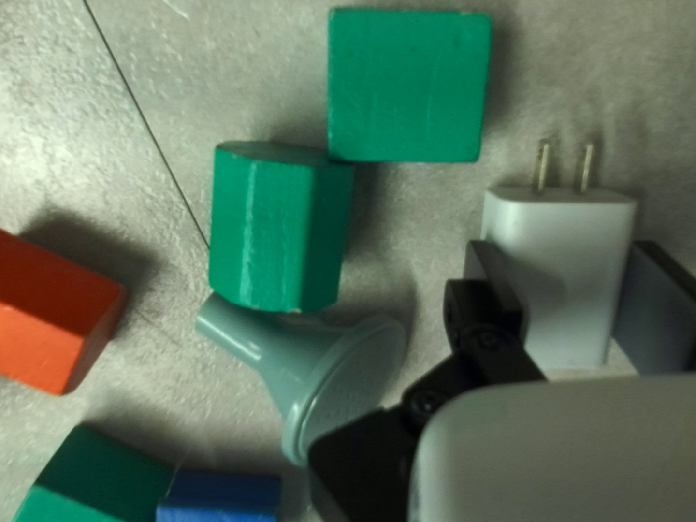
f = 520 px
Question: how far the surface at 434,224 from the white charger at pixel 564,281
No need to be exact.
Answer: approximately 4 centimeters

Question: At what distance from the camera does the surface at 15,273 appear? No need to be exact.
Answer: approximately 15 centimeters

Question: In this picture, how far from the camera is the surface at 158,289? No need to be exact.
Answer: approximately 18 centimeters

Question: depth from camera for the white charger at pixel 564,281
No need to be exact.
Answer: approximately 15 centimeters

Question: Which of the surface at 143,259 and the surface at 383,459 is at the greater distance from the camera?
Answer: the surface at 143,259

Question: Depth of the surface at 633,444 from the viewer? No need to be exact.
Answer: approximately 7 centimeters

